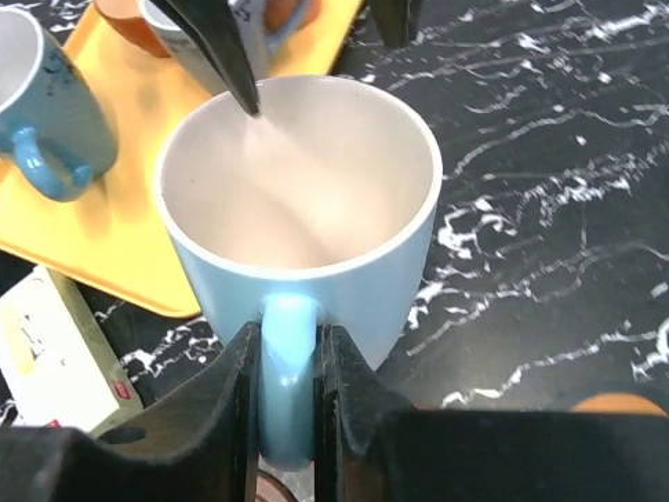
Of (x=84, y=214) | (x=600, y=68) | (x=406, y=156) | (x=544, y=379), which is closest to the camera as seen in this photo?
(x=406, y=156)

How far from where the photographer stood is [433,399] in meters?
0.303

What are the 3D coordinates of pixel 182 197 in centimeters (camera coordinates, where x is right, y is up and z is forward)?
(-4.5, 1.6, 16.2)

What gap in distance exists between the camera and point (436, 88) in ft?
1.229

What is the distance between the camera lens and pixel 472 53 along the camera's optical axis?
380 mm

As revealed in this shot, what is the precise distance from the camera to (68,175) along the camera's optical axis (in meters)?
0.339

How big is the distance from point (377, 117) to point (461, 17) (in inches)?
10.31

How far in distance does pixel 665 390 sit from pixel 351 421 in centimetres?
27.3

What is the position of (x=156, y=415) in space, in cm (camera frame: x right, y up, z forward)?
(-2.7, -2.5, 8.1)

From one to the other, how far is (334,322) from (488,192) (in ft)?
0.737

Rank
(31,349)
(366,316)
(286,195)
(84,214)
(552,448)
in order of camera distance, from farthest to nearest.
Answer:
1. (84,214)
2. (31,349)
3. (286,195)
4. (366,316)
5. (552,448)

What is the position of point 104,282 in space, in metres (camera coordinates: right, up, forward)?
(-0.156, -0.021, 0.363)

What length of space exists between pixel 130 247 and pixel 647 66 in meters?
0.360

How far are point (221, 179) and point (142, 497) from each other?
0.145 meters

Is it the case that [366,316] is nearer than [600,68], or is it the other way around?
[366,316]

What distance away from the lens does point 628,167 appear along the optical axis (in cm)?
33.1

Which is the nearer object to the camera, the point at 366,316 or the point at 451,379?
the point at 366,316

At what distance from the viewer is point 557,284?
1.028 feet

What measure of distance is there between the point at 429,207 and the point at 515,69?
268 mm

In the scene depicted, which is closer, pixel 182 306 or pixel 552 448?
pixel 552 448

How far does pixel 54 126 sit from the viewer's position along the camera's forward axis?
12.82 inches

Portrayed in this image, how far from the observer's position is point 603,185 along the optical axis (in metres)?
0.330

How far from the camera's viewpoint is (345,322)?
14.7 centimetres
